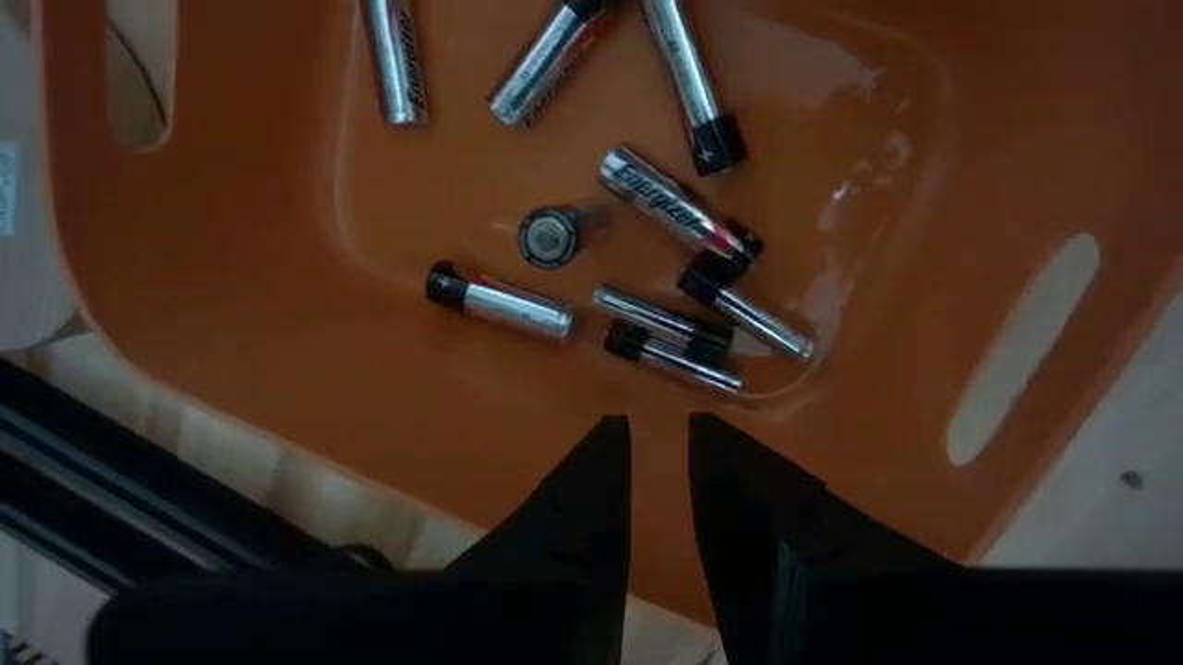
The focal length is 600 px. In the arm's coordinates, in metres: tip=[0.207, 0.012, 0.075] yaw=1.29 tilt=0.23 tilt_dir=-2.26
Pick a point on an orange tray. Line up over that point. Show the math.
Orange tray: at (963, 126)
Spot straight below the gripper: (681, 342)
Offset right in the picture ≈ 0.068 m
Offset up in the picture ≈ 0.058 m
Picture right, in the arm's axes = (cos(yaw), sin(yaw)) = (cos(1.29), sin(1.29)) = (0.277, 0.961)
Picture up, in the arm's axes = (-sin(yaw), cos(yaw)) = (-0.961, 0.277)
Move = offset right × picture right + offset up × picture up = 0.068 × (0.277, 0.961) + 0.058 × (-0.961, 0.277) = (-0.037, 0.081) m
Goal = tip + move = (0.207, 0.012) + (-0.037, 0.081) = (0.170, 0.093) m
Length of the move = √((-0.037)² + 0.081²) = 0.089 m
Already lined up (within 0.02 m)? 0.089 ≥ 0.02, so no
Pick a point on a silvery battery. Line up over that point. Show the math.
Silvery battery: at (392, 30)
Spot straight below the gripper: (681, 342)
Offset right in the picture ≈ -0.082 m
Offset up in the picture ≈ 0.088 m
Picture right, in the arm's axes = (cos(yaw), sin(yaw)) = (cos(1.29), sin(1.29)) = (0.277, 0.961)
Picture up, in the arm's axes = (-sin(yaw), cos(yaw)) = (-0.961, 0.277)
Move = offset right × picture right + offset up × picture up = -0.082 × (0.277, 0.961) + 0.088 × (-0.961, 0.277) = (-0.107, -0.054) m
Goal = tip + move = (0.207, 0.012) + (-0.107, -0.054) = (0.100, -0.042) m
Length of the move = √((-0.107)² + (-0.054)²) = 0.120 m
Already lined up (within 0.02 m)? 0.120 ≥ 0.02, so no
